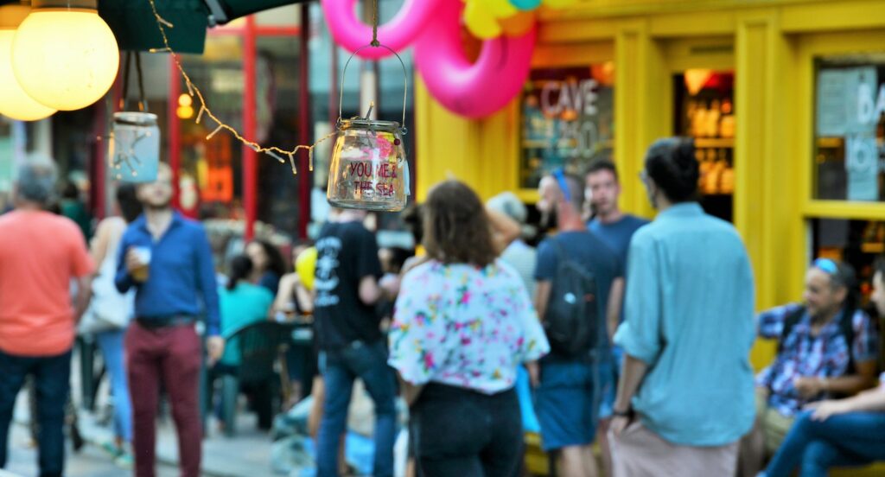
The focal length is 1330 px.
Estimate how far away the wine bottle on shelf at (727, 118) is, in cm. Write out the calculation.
Edge pixels: (727, 99), (726, 138)
Real size ≈ 22.8 cm
Apparent size = √((727 − 726)² + (138 − 99)²) = 39 px
Distance = focal length × real size / apparent size = 1330 × 22.8 / 39 = 777.5 cm
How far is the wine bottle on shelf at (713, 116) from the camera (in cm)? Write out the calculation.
Edge pixels: (715, 99), (710, 137)
Real size ≈ 22.5 cm
Apparent size = √((715 − 710)² + (137 − 99)²) = 38 px
Distance = focal length × real size / apparent size = 1330 × 22.5 / 38 = 787.5 cm
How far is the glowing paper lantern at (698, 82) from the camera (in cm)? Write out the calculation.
Edge pixels: (683, 73), (713, 73)
Real size ≈ 17.7 cm
Apparent size = 713 − 683 = 30 px
Distance = focal length × real size / apparent size = 1330 × 17.7 / 30 = 784.7 cm
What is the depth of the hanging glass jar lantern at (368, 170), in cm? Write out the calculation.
Edge pixels: (368, 119), (368, 211)
Real size ≈ 24.7 cm
Apparent size = 211 − 119 = 92 px
Distance = focal length × real size / apparent size = 1330 × 24.7 / 92 = 357.1 cm
